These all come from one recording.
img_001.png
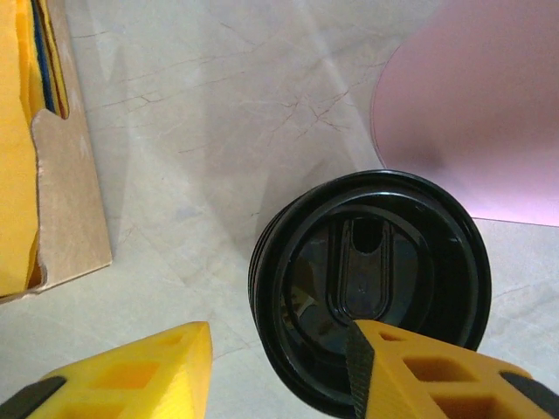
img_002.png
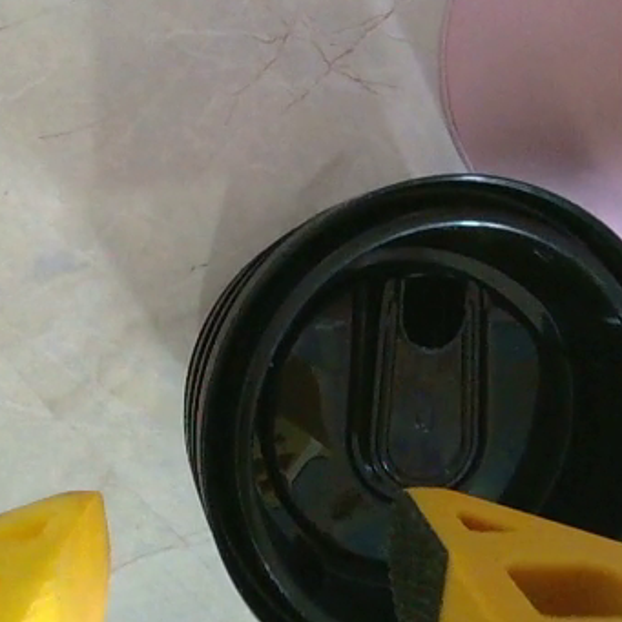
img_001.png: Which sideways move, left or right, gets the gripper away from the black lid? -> left
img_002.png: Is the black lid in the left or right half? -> right
